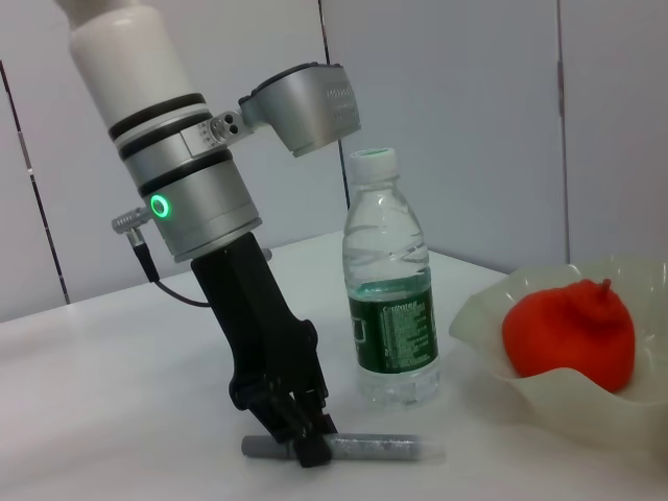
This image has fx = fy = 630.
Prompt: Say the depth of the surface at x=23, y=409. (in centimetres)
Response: approximately 52.0 centimetres

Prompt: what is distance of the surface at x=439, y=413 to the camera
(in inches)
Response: approximately 16.8 inches

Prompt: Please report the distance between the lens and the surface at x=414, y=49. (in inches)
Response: approximately 28.3 inches

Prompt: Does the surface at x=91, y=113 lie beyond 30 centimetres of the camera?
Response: yes

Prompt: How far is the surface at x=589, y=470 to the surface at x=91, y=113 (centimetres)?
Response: approximately 66.3 centimetres

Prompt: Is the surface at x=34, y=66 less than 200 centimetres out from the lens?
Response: yes

